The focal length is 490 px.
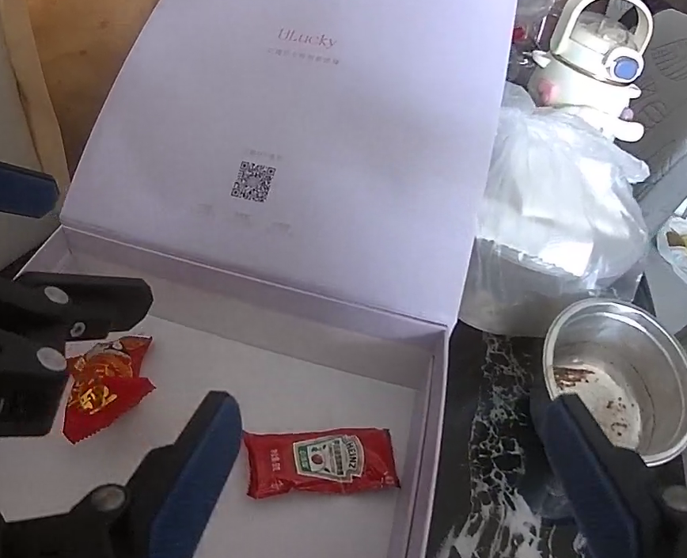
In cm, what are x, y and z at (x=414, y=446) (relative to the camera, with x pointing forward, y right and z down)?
(21.5, 3.2, 7.8)

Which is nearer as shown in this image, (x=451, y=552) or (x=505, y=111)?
(x=451, y=552)

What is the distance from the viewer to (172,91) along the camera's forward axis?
0.250m

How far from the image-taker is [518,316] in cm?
26.4

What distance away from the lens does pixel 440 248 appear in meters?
0.227

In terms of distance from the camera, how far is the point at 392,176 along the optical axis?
0.233 metres

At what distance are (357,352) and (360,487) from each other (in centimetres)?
7.0

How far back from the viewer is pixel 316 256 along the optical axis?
230mm

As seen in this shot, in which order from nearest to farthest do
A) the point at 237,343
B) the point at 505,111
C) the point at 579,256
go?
the point at 579,256 → the point at 505,111 → the point at 237,343

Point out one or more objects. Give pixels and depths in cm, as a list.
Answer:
- candy (104,384): 20.1 cm
- cream kettle (599,52): 33.7 cm
- steel cup (619,380): 26.2 cm
- white plastic bag (561,210): 23.0 cm
- ketchup packet (323,461): 22.1 cm

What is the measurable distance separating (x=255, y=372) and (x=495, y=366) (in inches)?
5.56

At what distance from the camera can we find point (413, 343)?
9.23 inches

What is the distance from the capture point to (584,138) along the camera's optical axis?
10.39 inches

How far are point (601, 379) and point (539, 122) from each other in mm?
163

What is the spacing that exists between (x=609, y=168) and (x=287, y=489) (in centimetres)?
25.3

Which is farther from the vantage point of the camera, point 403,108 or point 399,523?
point 403,108

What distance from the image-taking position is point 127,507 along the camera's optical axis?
0.075 meters

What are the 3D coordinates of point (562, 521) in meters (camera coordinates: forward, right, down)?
(0.212, 0.111, 0.128)
